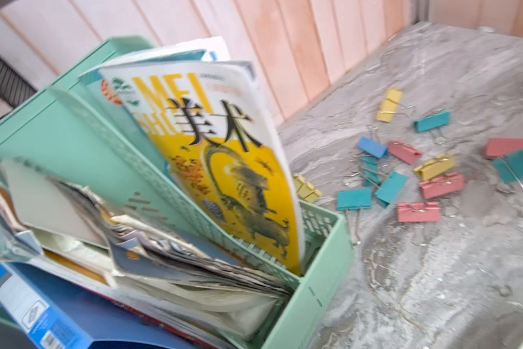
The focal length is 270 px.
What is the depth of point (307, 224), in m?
0.368
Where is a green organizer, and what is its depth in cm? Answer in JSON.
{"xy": [56, 131], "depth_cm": 28.1}
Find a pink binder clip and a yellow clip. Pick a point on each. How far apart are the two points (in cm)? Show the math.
Pink binder clip: at (449, 183), depth ~ 36.1 cm
Yellow clip: at (390, 102), depth ~ 46.0 cm
Gap across the image ~ 14.5 cm
Depth gap = 46.0 - 36.1 = 9.9 cm
Total distance = sqrt(gap across the image**2 + depth gap**2) = sqrt(14.5**2 + 9.9**2) = 17.6 cm
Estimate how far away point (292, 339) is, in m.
0.283
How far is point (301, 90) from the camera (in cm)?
59.8
